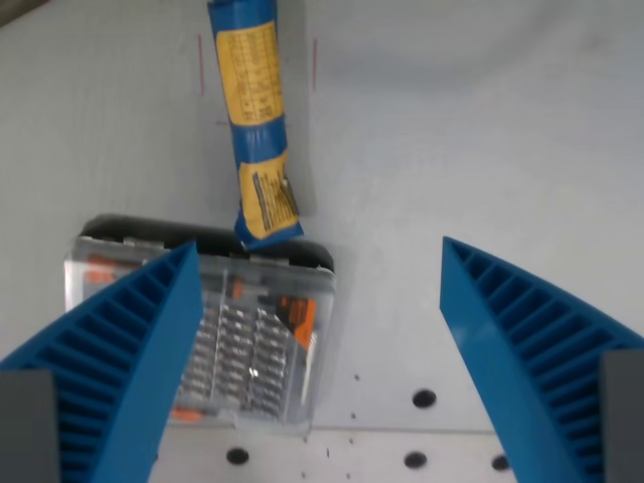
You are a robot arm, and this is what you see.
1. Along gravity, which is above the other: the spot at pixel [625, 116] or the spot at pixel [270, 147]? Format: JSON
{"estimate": "spot at pixel [270, 147]"}
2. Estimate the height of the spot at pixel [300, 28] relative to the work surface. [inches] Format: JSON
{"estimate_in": 0.0}
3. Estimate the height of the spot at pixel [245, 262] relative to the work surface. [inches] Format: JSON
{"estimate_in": 0.6}
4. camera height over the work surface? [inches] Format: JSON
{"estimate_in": 14.4}
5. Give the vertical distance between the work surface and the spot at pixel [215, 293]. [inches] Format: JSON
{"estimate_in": 0.8}
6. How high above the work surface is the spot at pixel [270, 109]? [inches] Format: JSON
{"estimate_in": 1.3}
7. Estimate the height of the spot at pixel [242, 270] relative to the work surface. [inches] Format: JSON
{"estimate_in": 0.7}
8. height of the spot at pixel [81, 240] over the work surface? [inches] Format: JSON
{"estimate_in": 0.6}
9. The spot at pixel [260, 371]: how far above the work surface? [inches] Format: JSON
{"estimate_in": 0.9}
